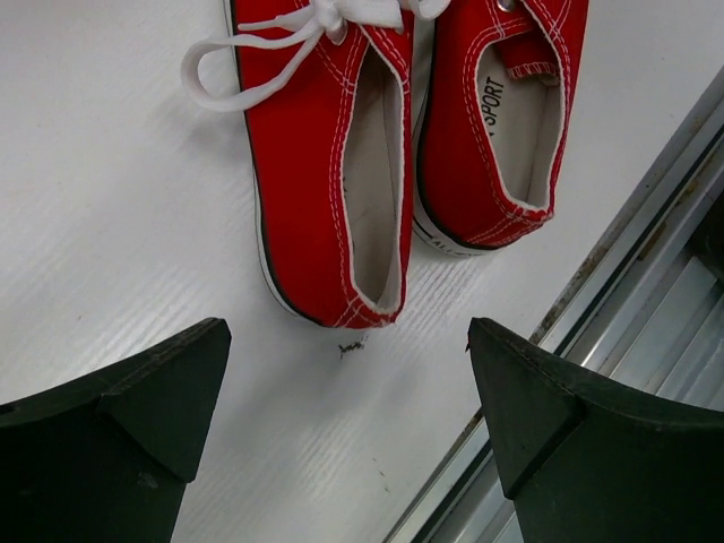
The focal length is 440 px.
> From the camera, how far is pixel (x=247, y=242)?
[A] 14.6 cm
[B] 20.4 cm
B
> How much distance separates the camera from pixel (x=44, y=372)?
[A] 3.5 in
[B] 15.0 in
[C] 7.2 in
C
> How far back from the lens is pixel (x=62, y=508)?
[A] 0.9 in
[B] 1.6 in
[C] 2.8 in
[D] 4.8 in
C
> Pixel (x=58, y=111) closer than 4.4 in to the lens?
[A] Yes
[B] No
B
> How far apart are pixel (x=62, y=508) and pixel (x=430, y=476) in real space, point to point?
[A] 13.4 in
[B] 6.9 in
B
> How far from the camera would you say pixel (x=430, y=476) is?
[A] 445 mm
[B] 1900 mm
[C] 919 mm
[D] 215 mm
D
